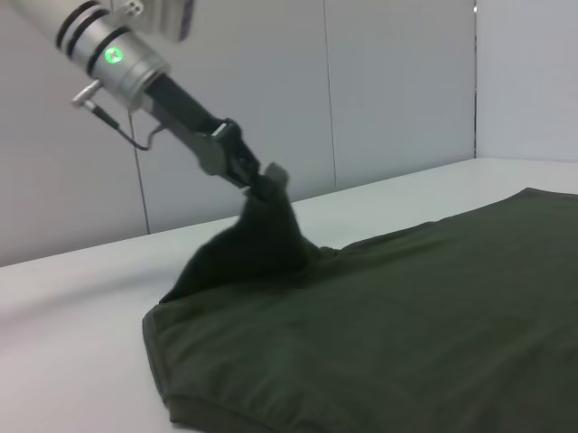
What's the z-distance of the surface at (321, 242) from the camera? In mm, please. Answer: 719
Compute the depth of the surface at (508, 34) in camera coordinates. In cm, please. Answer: 113.8
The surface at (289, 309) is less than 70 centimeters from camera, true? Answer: Yes.
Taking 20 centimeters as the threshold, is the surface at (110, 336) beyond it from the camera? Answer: Yes.
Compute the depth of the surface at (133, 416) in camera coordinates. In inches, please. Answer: 14.3
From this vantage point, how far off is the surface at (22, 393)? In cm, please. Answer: 40.3
